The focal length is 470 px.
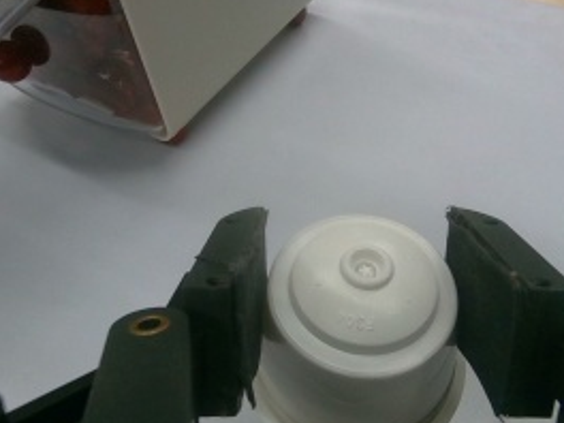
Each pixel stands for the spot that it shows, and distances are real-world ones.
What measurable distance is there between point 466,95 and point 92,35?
190 millimetres

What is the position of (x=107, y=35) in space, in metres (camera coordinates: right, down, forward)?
(-0.067, -0.069, 0.185)

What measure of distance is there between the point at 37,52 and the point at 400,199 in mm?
173

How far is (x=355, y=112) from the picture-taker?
25.1cm

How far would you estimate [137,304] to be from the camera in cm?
19.3

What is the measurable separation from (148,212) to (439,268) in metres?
0.159

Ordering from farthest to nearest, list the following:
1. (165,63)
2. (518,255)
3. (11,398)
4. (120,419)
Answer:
1. (165,63)
2. (11,398)
3. (518,255)
4. (120,419)

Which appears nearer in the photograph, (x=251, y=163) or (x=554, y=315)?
(x=554, y=315)

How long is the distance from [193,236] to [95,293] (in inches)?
1.82

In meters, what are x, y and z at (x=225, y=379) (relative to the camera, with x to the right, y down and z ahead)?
(-0.009, 0.027, 0.076)

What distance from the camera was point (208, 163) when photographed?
0.778 feet

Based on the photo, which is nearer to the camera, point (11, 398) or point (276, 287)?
point (276, 287)

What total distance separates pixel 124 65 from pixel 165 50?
1.7 centimetres

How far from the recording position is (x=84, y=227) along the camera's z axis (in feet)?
0.718

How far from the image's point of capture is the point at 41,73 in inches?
8.74

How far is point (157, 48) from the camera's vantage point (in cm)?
19.0

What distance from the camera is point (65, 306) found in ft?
0.640

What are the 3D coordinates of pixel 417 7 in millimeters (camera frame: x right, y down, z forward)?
(93, -139, 310)

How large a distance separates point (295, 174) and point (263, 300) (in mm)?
141

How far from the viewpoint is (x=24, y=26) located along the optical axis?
203 millimetres

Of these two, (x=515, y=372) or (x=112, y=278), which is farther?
(x=112, y=278)

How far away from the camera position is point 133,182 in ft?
0.765

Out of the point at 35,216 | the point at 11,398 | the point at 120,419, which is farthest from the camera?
the point at 35,216
